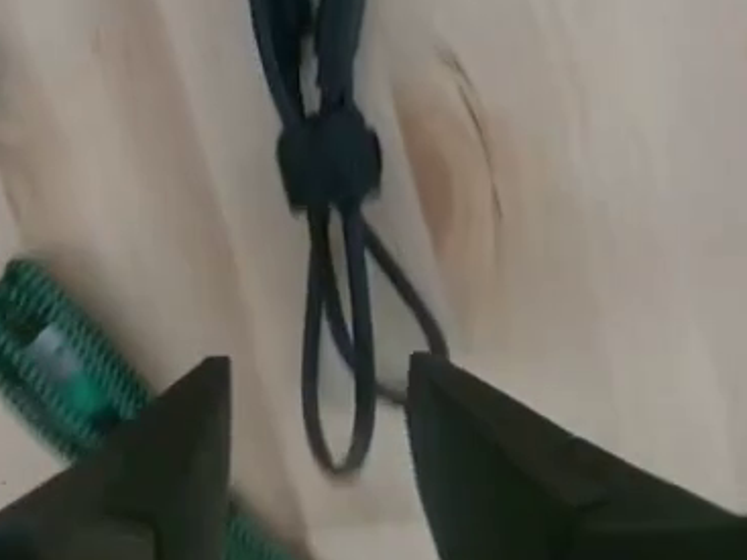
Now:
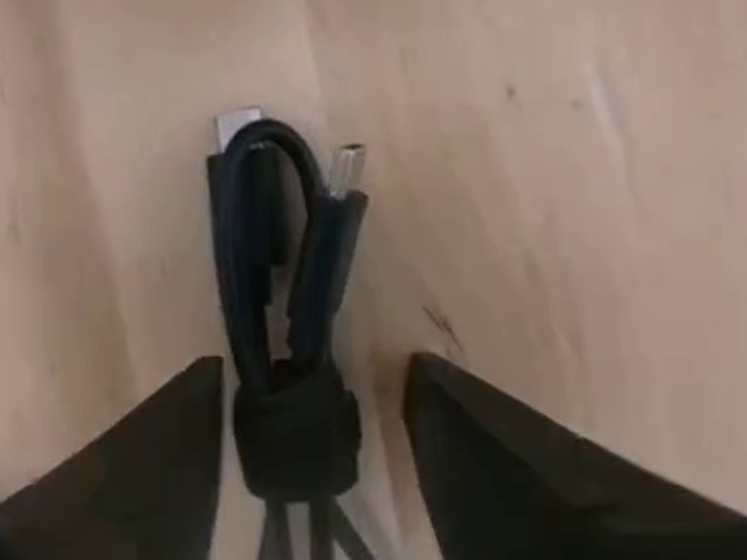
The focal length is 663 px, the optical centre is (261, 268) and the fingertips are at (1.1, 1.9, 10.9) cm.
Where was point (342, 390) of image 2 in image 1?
[364, 127]
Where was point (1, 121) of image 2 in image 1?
out of view
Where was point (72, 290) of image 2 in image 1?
[147, 89]
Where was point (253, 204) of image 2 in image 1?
out of view
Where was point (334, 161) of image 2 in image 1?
out of view
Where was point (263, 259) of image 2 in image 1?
[292, 27]
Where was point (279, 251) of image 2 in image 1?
[305, 19]
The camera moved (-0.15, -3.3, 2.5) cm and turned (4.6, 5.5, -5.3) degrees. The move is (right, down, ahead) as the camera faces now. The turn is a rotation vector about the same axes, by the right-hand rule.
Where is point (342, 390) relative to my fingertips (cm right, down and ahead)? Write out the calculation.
Match in image 1: (364, 127)
Lens distortion: small
With the camera's turn undone = (364, 127) rotated by (-4.6, -5.5, 5.3) degrees = (309, 190)
Disparity in y = 190 - 390 = -200 px
Pixels from centre = 190 - 268 = -78 px
Depth = (focal length · move down - pixels from centre · move ahead) / disparity = (663 · (-3.3) - (-78) · 2.5) / (-200) = (-2187.9 - (-195)) / (-200) = -1992.9 / (-200) = 10.0 cm
Right of the camera = (x - centre x) · depth / focal length = (342 - 261) · 10.0 / 663 = 1.2 cm
Down from the camera = (y - centre y) · depth / focal length = (390 - 268) · 10.0 / 663 = 1.8 cm
Offset = (right, down, depth) - fingertips = (1.2, 1.8, 10.0) - (1.1, 1.9, 10.9) = (0.1, -0.1, -0.9) cm
Would the fingertips close on that exact spot? yes
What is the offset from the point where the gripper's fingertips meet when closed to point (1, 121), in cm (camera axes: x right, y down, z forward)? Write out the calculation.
Match in image 1: out of view, so can't triangulate
Depth by eye ≈ 11.1 cm
Right of the camera = (x - centre x) · depth / focal length = (1 - 261) · 11.1 / 663 = -4.4 cm
Down from the camera = (y - centre y) · depth / focal length = (121 - 268) · 11.1 / 663 = -2.5 cm
Offset = (right, down, depth) - fingertips = (-4.4, -2.5, 11.1) - (1.1, 1.9, 10.9) = (-5.5, -4.4, 0.2) cm
Would the fingertips close on that exact spot? no
